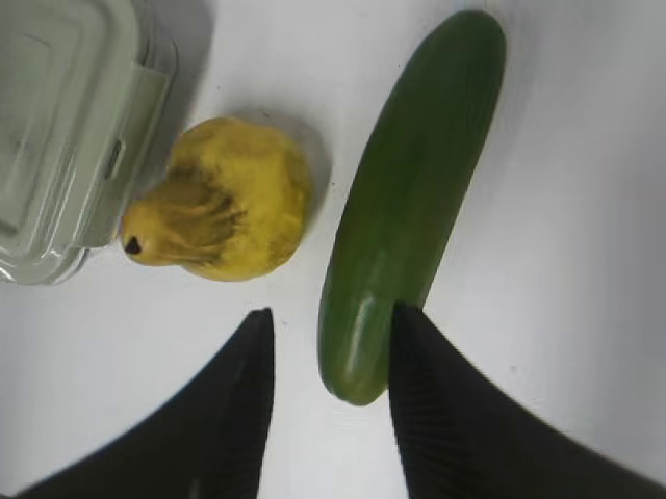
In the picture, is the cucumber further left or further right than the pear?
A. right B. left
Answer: A
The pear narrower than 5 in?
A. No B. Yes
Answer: B
